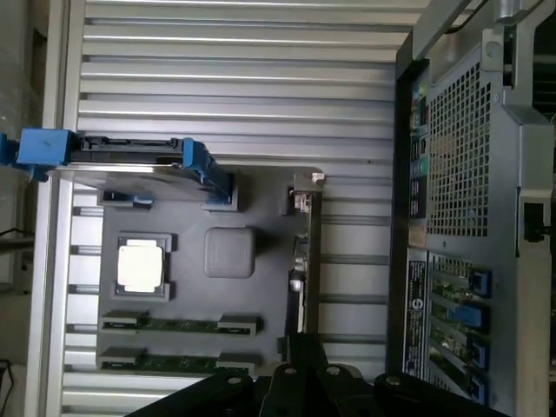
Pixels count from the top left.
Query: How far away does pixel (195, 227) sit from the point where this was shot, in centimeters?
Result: 33.9 cm
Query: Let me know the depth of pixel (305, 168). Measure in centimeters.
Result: 34.1 cm
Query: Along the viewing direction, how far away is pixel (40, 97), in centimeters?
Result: 125.2 cm
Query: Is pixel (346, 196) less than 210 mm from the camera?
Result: No
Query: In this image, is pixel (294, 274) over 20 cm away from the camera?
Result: Yes
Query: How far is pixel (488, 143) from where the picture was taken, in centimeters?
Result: 19.9 cm
